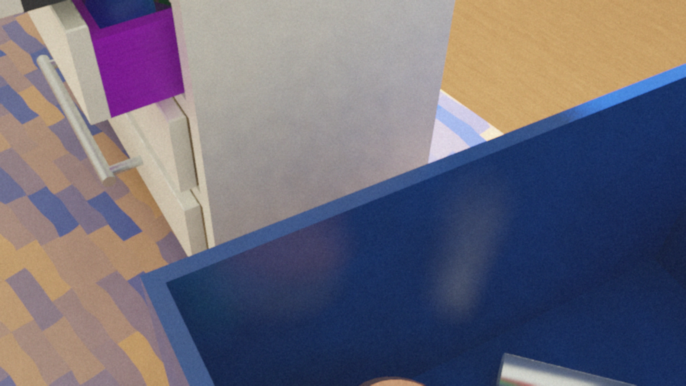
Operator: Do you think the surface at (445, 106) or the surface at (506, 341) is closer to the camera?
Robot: the surface at (506, 341)
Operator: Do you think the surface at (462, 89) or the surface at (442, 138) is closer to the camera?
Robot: the surface at (442, 138)
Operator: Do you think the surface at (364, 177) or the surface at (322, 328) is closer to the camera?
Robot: the surface at (322, 328)
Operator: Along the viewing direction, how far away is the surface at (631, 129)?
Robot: 46.2cm
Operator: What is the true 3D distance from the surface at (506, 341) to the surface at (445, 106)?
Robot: 25.8cm
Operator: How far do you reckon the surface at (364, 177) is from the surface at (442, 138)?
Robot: 14.8cm
